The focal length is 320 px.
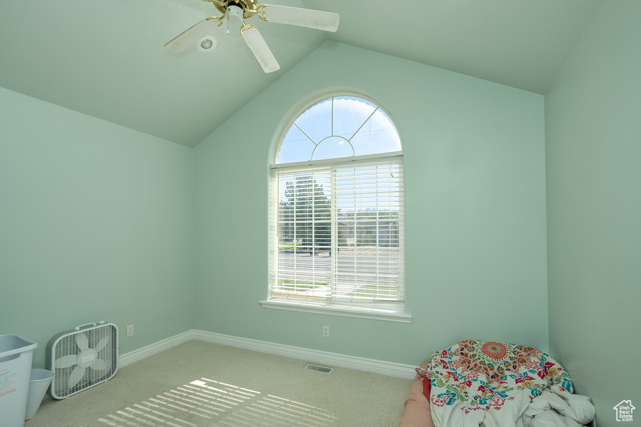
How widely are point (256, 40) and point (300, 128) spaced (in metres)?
1.55

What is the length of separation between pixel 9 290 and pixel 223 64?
230cm

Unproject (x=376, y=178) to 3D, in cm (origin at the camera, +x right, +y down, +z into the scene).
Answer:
(51, -32, 293)

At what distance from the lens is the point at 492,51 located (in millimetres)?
2119

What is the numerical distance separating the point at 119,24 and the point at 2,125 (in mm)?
1063

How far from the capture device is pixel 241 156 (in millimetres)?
3438

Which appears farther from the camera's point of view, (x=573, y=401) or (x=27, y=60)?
(x=27, y=60)

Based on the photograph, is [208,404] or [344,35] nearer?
[208,404]

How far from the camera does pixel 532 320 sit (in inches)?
93.4

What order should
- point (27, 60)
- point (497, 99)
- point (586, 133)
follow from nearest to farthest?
point (586, 133) < point (27, 60) < point (497, 99)

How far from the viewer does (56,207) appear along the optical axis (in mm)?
2447

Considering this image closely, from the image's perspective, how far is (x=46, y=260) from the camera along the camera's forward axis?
7.84ft

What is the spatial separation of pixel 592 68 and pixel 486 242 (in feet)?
4.31

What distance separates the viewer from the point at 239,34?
252 cm

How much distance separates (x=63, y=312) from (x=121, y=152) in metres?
1.41

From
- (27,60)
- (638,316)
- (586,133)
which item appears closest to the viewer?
(638,316)

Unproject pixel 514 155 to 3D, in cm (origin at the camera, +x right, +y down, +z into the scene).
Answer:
(148, -44, 244)

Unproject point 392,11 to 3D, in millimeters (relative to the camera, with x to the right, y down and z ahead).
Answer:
(476, -1343, 2125)

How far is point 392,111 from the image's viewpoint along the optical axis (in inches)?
111

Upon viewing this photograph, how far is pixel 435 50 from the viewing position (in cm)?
241

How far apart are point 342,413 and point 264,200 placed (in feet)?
6.57

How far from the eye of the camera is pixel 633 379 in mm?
1280

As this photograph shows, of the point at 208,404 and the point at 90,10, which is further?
the point at 208,404
